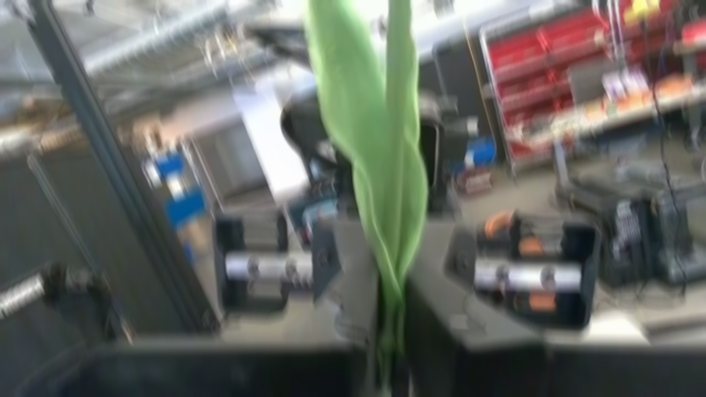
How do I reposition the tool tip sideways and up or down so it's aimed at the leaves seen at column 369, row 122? Left: 0.7 centimeters; up: 4.4 centimeters.
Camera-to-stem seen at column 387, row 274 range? 8.7 centimeters.
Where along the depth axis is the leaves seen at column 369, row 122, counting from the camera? 8.4 centimeters.
